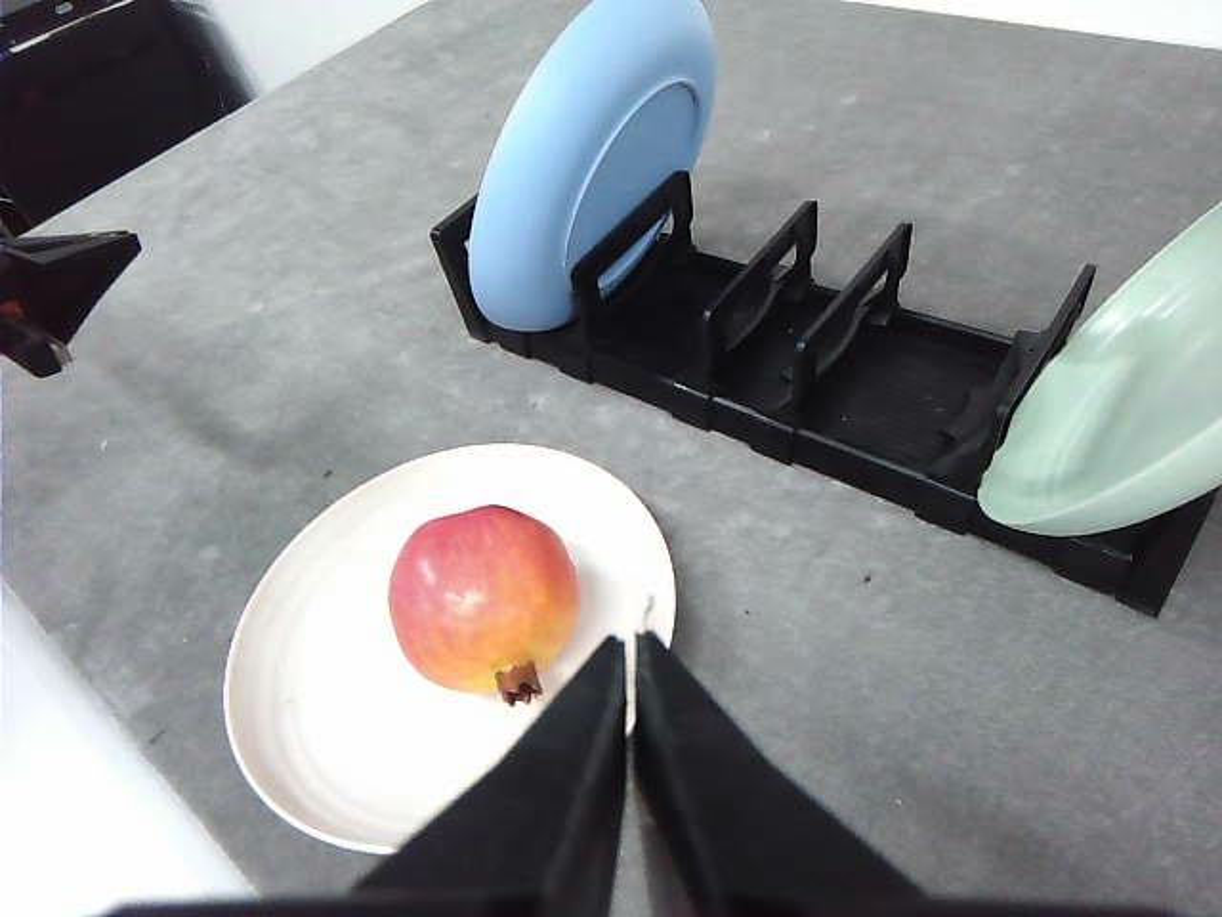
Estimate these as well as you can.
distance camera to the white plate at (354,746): 0.371m.
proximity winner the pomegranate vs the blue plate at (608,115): The pomegranate.
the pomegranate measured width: 0.079m.
